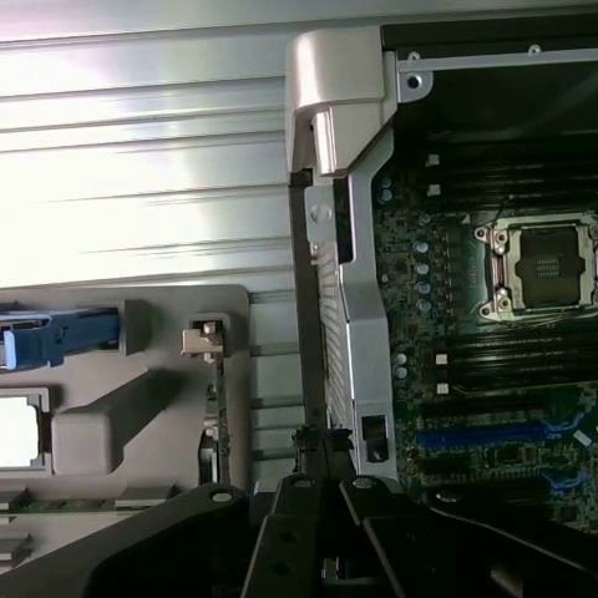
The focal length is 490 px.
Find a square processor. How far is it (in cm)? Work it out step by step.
Location: (547, 261)
Opposite edges: (543, 216), (548, 317)
Size in pixels = sqrt((548 - 543)^2 + (317 - 216)^2) = 101 px
Real size ≈ 7.1 cm
Depth = focal length * real size / size in pixels = 490 * 7.1 / 101 = 34.4 cm
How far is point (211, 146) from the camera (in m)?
0.359
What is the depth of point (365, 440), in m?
0.200
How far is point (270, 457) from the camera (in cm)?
36.8
